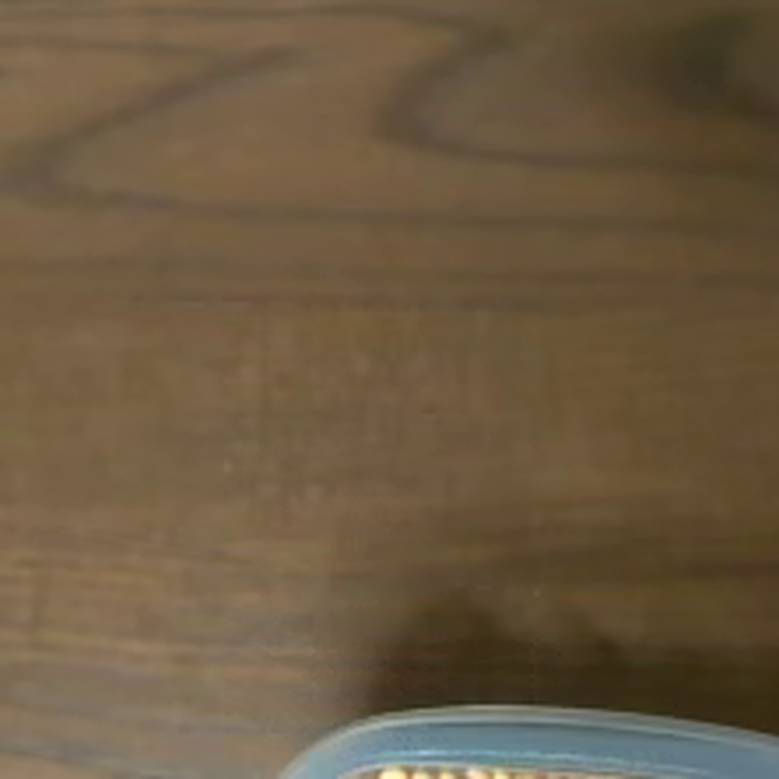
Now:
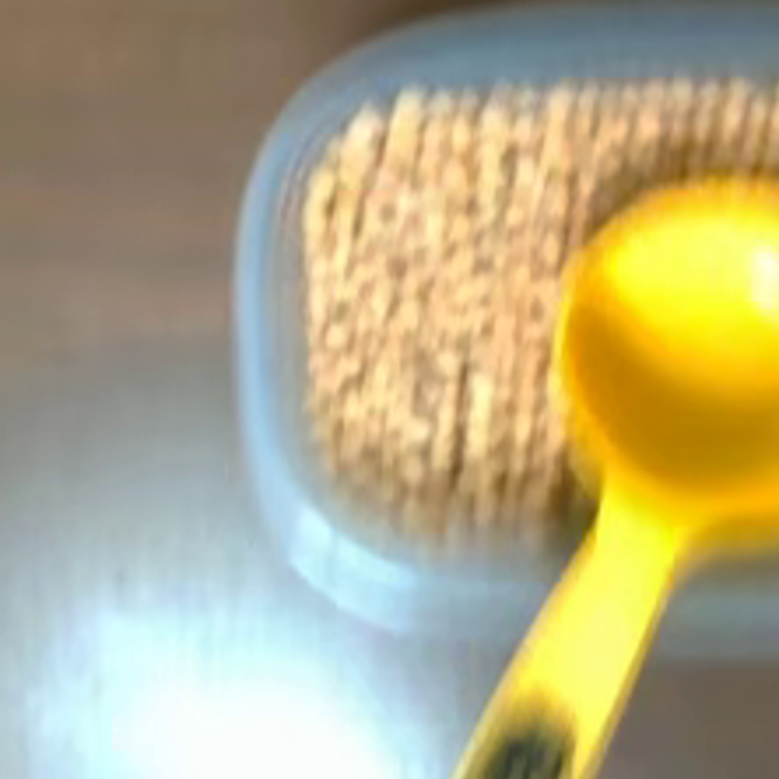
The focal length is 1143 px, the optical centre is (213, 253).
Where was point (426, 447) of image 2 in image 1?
out of view
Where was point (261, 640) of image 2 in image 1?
out of view
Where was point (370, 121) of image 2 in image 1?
out of view
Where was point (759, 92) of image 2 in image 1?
out of view
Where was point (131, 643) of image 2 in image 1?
out of view
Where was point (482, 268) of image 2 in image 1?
out of view
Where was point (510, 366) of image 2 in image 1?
out of view
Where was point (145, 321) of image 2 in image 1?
out of view
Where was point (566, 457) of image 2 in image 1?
out of view
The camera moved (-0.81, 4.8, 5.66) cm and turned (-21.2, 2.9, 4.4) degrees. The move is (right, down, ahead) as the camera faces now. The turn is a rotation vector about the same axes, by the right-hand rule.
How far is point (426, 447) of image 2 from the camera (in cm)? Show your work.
Match in image 1: out of view, so can't triangulate
Depth by eye ~ 25.2 cm
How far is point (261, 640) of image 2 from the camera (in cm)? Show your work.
Match in image 1: out of view, so can't triangulate
Depth by eye ~ 31.7 cm
